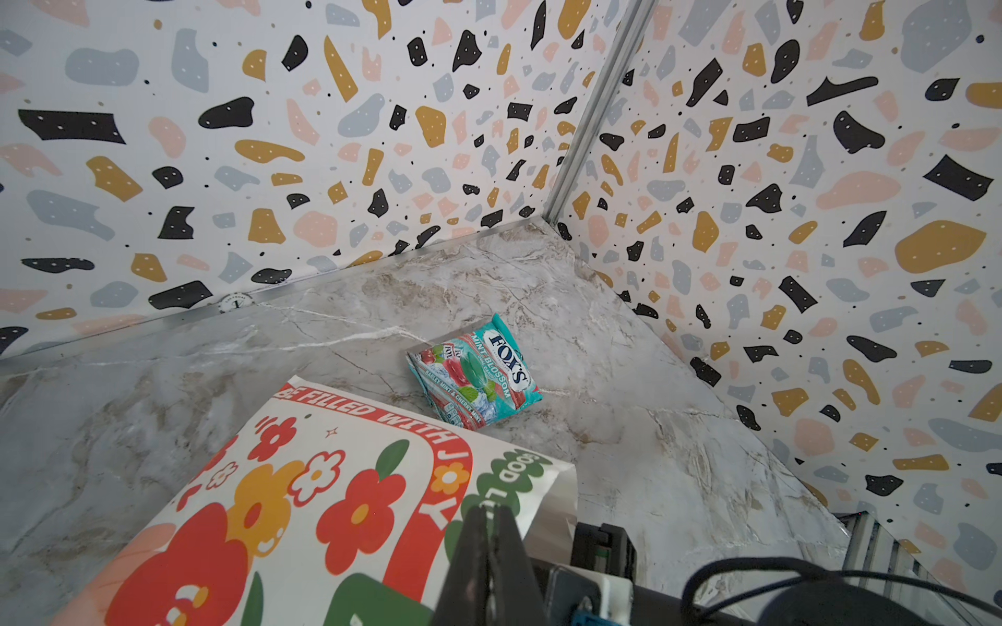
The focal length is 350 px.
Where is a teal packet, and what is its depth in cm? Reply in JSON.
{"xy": [471, 372], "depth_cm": 44.7}
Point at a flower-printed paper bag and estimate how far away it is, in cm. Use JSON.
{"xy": [311, 529], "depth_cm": 16.7}
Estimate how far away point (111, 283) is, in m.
0.381
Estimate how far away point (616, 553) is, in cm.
20.5
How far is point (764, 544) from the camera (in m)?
0.469
